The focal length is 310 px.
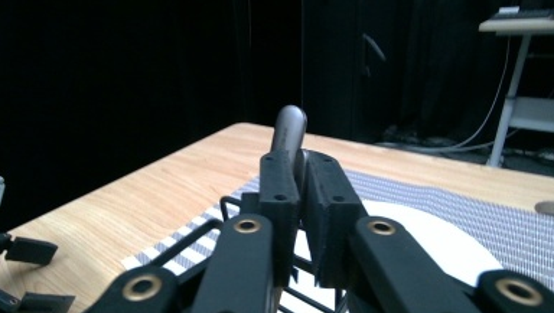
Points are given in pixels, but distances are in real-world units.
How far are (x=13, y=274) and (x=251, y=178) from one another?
298 millimetres

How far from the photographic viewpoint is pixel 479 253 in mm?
279

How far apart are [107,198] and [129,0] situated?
947mm

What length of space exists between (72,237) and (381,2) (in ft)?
5.330

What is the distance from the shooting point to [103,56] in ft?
3.525

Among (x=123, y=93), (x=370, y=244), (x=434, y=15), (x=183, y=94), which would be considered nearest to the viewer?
(x=370, y=244)

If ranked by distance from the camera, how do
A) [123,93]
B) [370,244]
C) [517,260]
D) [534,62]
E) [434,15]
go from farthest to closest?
[434,15], [534,62], [123,93], [517,260], [370,244]

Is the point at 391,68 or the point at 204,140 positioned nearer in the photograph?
the point at 204,140

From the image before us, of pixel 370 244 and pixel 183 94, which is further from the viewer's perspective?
pixel 183 94

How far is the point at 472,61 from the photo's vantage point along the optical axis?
1684mm

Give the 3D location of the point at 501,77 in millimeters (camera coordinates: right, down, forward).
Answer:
(1144, -405, 1617)

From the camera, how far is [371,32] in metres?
1.499

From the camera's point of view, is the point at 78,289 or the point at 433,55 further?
the point at 433,55

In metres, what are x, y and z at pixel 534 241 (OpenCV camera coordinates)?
(0.251, 0.083, 0.311)

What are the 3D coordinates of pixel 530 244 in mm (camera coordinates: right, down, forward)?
(245, 85, 307)

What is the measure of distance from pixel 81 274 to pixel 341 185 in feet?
1.119

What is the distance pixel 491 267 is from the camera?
0.265 m

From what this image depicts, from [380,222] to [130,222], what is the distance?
1.273 feet

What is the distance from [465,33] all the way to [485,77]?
0.824ft

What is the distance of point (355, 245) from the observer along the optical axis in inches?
2.73

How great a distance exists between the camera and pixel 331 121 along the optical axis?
5.275ft

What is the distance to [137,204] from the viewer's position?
43.0 cm

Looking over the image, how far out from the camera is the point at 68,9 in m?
0.965
